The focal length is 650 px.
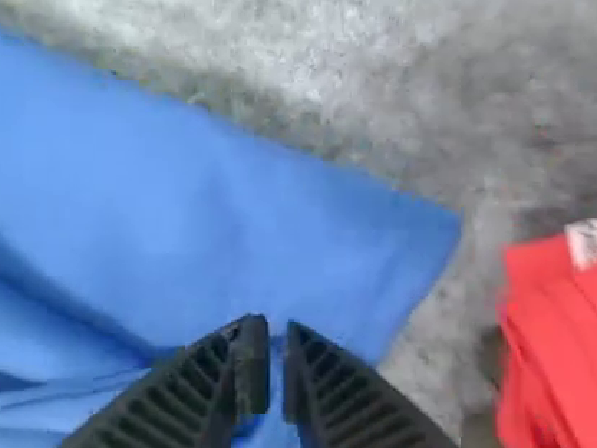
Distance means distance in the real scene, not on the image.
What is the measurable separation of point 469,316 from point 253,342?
90 millimetres

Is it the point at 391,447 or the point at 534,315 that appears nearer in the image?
the point at 391,447

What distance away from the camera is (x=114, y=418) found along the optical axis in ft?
0.320

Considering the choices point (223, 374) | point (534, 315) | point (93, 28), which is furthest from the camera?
point (93, 28)

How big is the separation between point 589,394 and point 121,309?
11.8 cm

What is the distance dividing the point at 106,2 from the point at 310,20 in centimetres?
5.3

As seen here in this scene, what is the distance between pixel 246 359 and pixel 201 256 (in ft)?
0.198

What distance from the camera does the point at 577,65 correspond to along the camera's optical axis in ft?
0.568

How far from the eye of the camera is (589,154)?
0.586ft

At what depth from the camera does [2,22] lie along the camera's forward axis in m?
0.173

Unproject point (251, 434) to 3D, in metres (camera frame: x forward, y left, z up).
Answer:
(0.198, 0.014, -0.064)

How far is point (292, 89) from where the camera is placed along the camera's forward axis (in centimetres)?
17.6

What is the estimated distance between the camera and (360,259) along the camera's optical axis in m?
0.181

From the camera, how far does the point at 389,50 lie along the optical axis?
0.568ft

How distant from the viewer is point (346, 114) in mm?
177

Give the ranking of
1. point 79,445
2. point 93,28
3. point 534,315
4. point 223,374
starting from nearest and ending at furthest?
point 79,445 < point 223,374 < point 534,315 < point 93,28

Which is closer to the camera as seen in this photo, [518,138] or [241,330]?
[241,330]

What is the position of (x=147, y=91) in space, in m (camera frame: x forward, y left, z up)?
(0.175, 0.041, 0.036)

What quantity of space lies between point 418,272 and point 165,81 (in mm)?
88

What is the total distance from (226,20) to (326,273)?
73 millimetres

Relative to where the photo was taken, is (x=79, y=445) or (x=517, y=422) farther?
(x=517, y=422)

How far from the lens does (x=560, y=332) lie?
0.450 feet

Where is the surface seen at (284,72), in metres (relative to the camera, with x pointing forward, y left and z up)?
(0.175, 0.004, 0.041)
